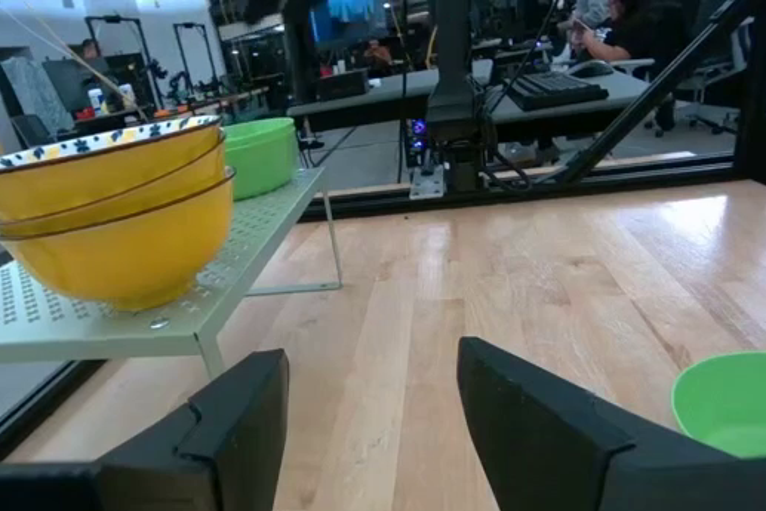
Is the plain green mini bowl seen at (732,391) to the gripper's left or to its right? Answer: right
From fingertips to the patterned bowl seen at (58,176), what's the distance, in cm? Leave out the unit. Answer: 14.4
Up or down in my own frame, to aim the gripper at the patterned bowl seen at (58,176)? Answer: up
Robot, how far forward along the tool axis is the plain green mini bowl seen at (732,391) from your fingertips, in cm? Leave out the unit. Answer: 13.0
